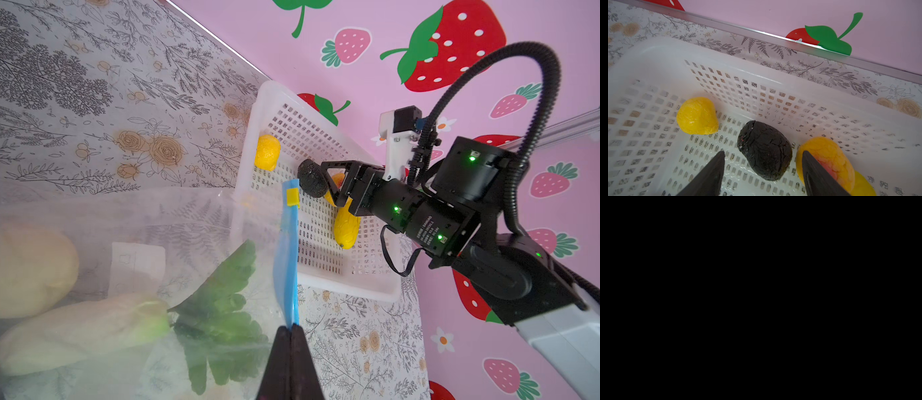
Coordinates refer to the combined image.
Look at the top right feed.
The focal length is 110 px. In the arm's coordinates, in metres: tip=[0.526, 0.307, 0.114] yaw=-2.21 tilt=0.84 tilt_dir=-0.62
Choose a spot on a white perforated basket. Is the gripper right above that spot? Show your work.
White perforated basket: pixel (658, 50)
Spot straight below the gripper: (762, 154)
Offset right in the image: about -0.113 m
Offset up in the image: about 0.100 m
Image right, in the arm's axes = (cos(yaw), sin(yaw)) = (cos(-2.21), sin(-2.21)) = (-0.597, -0.803)
Image up, in the arm's axes = (-sin(yaw), cos(yaw)) = (0.803, -0.597)
Move = offset right * image right + offset up * image up = -0.113 * (-0.597, -0.803) + 0.100 * (0.803, -0.597) = (0.148, 0.031) m
Goal = tip + move = (0.526, 0.307) + (0.148, 0.031) = (0.674, 0.338) m
Length of the move = sqrt(0.148^2 + 0.031^2) = 0.151 m
Lined up (within 0.02 m)? 0.151 >= 0.02, so no
